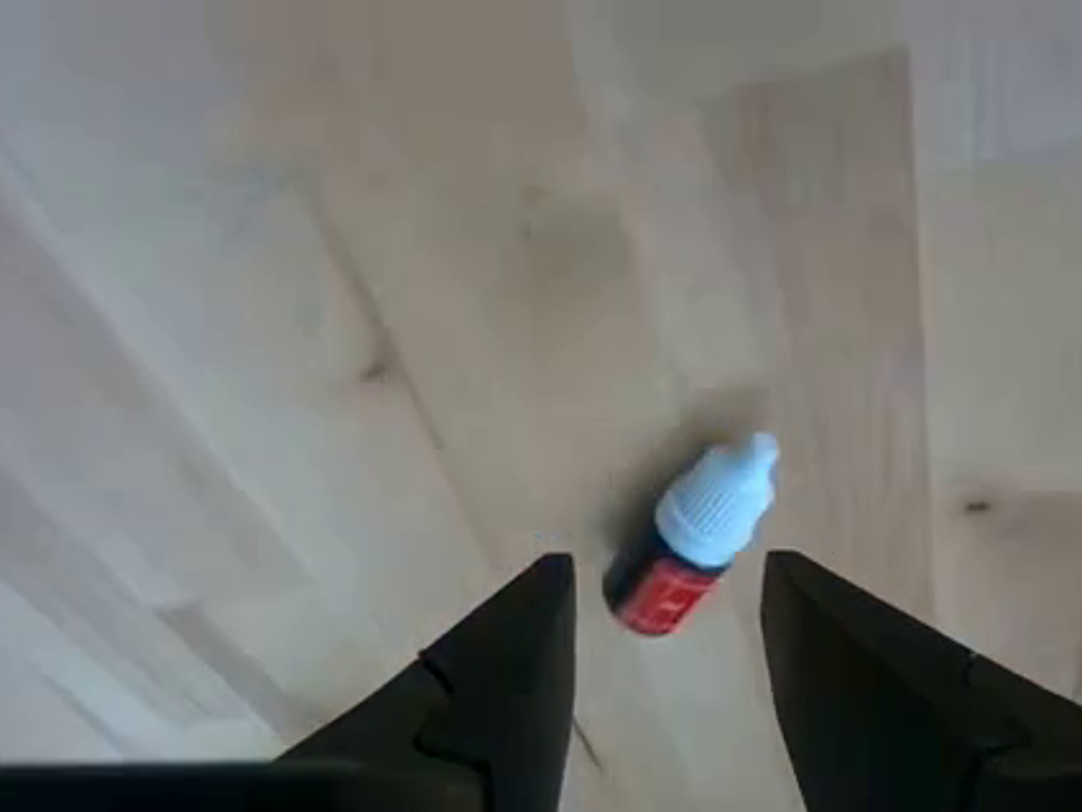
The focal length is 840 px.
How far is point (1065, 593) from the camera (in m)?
0.185
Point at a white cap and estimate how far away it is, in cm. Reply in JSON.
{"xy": [718, 499], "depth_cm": 14.9}
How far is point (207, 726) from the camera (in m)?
0.232
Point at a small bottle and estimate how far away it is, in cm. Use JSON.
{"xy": [667, 570], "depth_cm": 15.8}
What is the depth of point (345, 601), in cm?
19.4
